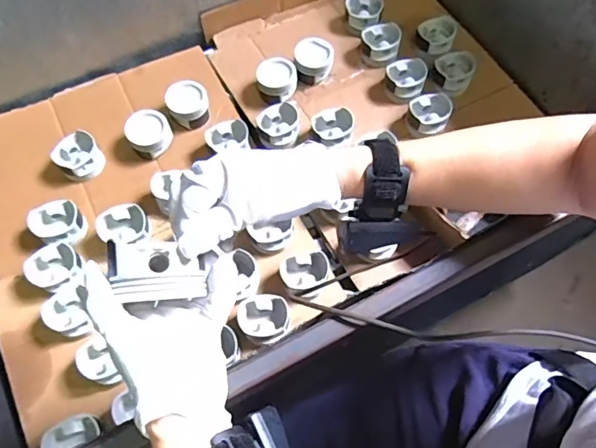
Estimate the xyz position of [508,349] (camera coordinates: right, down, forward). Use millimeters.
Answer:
(207, 123, 466)

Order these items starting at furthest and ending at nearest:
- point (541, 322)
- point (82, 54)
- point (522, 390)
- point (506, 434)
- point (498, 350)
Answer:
point (541, 322)
point (82, 54)
point (498, 350)
point (522, 390)
point (506, 434)

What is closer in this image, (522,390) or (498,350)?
(522,390)

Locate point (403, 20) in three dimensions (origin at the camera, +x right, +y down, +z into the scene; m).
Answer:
(0.241, -0.463, 1.131)

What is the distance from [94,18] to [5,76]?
0.192m

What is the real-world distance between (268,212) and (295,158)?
56mm

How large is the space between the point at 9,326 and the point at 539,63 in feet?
3.316

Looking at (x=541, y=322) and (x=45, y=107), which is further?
(x=541, y=322)

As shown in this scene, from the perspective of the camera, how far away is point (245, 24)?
3.388 feet

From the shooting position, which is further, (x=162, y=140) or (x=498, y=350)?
(x=162, y=140)

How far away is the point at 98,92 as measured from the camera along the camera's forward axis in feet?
3.132

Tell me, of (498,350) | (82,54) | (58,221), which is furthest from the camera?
(82,54)

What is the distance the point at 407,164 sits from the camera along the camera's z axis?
0.393 meters

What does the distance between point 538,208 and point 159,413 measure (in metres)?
0.337

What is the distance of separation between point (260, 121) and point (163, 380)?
2.024 feet

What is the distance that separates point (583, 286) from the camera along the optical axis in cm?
110.4

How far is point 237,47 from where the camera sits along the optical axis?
101.5 centimetres

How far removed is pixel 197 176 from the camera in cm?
38.6

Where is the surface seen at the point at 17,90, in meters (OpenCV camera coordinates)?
(-0.523, -0.247, 0.921)

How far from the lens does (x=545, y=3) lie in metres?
0.846

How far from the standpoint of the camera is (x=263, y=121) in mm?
885

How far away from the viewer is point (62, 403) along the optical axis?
700mm
